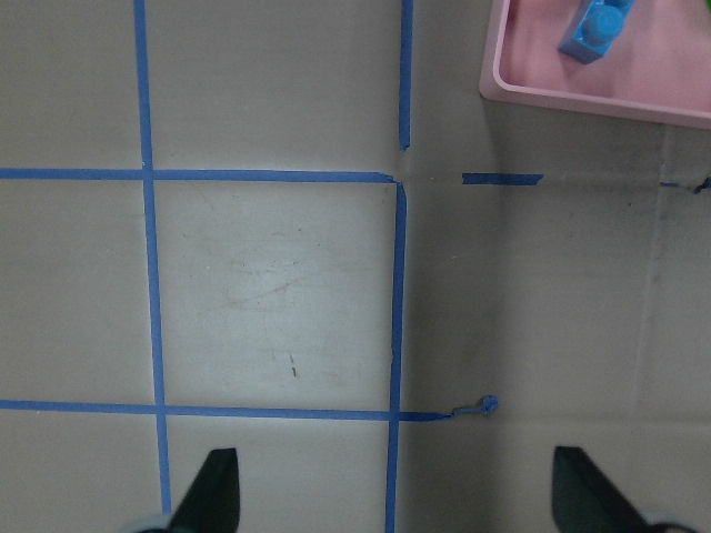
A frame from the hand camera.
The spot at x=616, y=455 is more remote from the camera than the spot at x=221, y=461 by 391 mm.
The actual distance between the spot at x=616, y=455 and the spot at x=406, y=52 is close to 448 mm.
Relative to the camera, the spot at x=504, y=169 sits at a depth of 475 mm.
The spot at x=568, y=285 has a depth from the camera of 495 mm.
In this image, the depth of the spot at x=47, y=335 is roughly 519 mm.
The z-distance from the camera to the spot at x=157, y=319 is 513 mm.
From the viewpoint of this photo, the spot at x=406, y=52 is 459 mm away.
